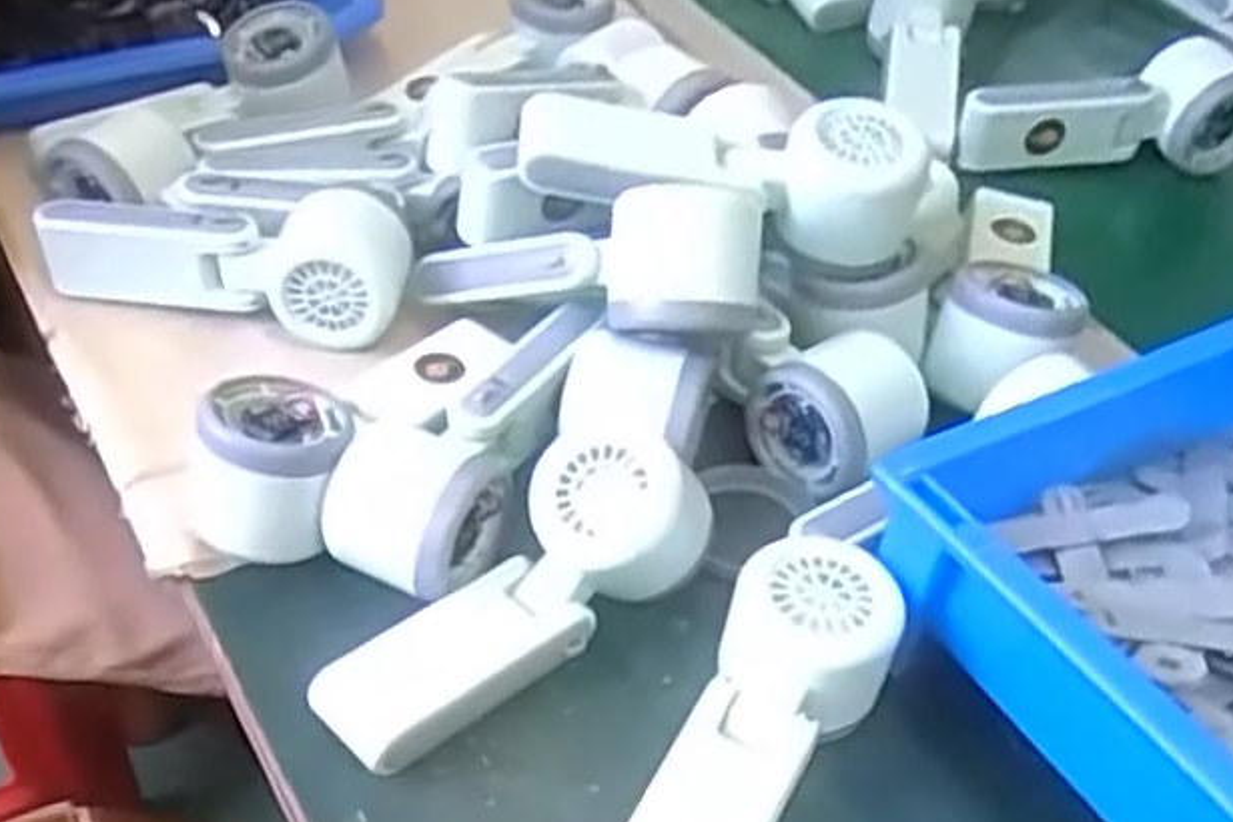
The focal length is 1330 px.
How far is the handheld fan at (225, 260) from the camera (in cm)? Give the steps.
Opposite edges: (45, 267), (414, 267)
True size ~ 16.9 cm
Size in the image = 414 - 45 = 369 px
Depth = focal length * true size / size in the image = 1330 * 16.9 / 369 = 60.9 cm
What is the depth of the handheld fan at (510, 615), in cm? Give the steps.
Opposite edges: (315, 715), (688, 462)
True size ~ 16.5 cm
Size in the image = sqrt((688 - 315)**2 + (715 - 462)**2) = 451 px
Depth = focal length * true size / size in the image = 1330 * 16.5 / 451 = 48.7 cm
